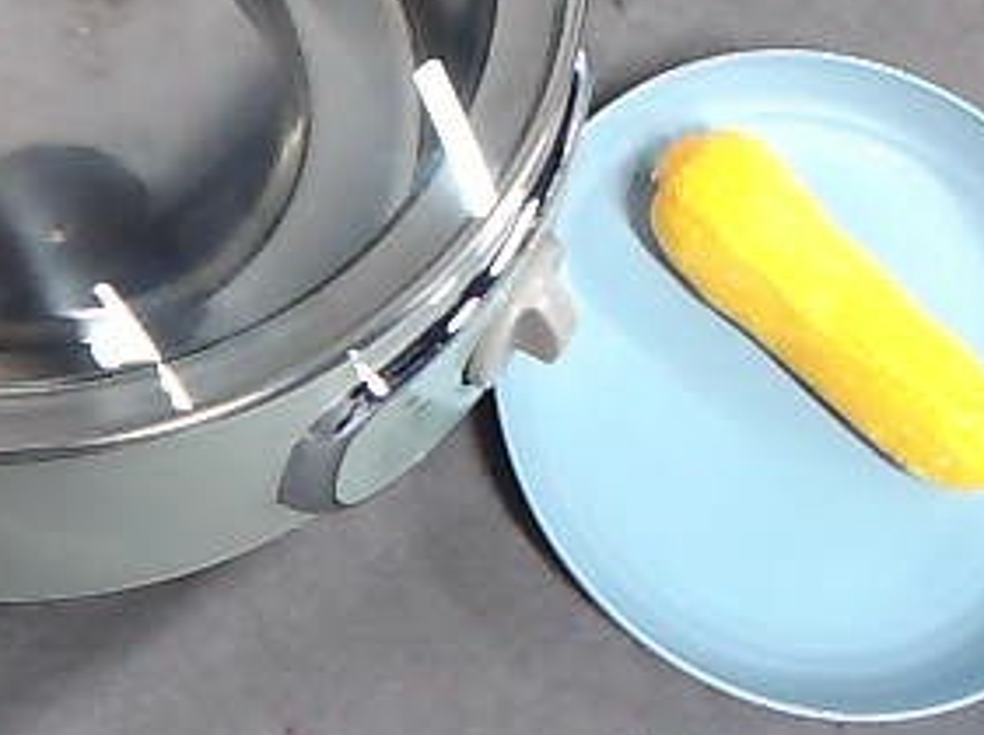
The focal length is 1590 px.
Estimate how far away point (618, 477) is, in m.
0.443
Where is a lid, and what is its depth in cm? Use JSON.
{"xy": [47, 36], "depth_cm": 36.9}
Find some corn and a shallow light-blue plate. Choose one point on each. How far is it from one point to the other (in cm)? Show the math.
Corn: pixel (747, 232), depth ≈ 44.2 cm
Shallow light-blue plate: pixel (747, 537), depth ≈ 44.9 cm
Difference across the image ≈ 8.5 cm
Depth difference = 44.9 - 44.2 = 0.7 cm
Total distance = sqrt(difference across the image^2 + depth difference^2) = sqrt(8.5^2 + 0.7^2) = 8.5 cm
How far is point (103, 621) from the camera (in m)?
0.405
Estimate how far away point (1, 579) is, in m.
0.337
